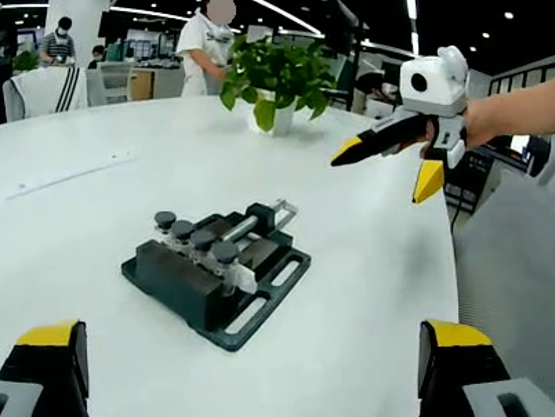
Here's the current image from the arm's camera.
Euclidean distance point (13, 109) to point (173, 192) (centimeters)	83.7
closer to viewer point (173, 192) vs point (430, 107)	point (430, 107)
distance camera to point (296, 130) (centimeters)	96.0
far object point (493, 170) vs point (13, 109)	point (493, 170)
